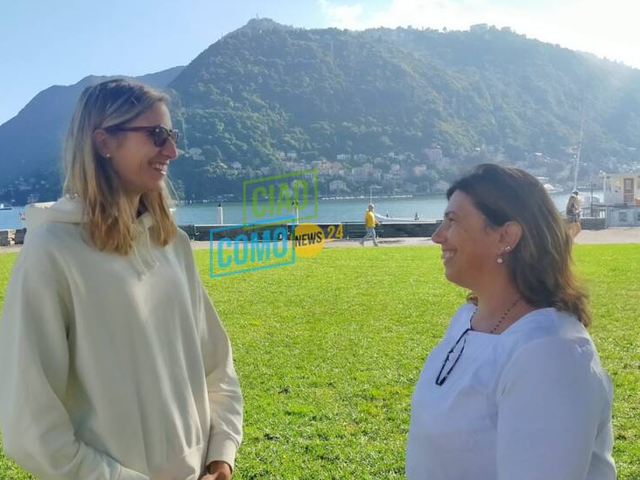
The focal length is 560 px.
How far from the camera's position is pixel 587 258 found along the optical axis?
1399cm

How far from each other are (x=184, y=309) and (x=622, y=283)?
1042 centimetres

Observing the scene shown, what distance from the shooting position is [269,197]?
20.9m

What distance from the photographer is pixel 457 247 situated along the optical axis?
1.64 meters

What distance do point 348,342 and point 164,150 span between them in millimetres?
5342

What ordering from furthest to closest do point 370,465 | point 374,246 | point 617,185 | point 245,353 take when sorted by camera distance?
point 617,185, point 374,246, point 245,353, point 370,465

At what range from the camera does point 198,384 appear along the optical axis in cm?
182

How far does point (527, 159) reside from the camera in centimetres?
7957

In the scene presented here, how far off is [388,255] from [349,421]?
11.4 meters

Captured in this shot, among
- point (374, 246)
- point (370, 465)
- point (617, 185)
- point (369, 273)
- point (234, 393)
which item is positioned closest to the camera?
point (234, 393)

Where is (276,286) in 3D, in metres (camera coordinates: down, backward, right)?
(0.92, -11.01, -0.87)

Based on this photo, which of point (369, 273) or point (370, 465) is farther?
point (369, 273)

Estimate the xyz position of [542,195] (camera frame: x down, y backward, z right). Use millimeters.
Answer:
(-123, -1584, 607)

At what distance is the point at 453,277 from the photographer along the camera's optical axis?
1695 mm

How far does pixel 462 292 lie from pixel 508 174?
8301mm

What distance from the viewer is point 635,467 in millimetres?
3731

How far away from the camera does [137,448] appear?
153 cm

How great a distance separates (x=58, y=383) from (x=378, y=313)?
717 centimetres

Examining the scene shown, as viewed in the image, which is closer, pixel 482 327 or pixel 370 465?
pixel 482 327

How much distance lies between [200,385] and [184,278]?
0.36m

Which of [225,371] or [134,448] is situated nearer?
[134,448]

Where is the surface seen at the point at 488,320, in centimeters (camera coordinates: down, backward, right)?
(22, -158, 46)

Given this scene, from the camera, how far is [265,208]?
2607cm
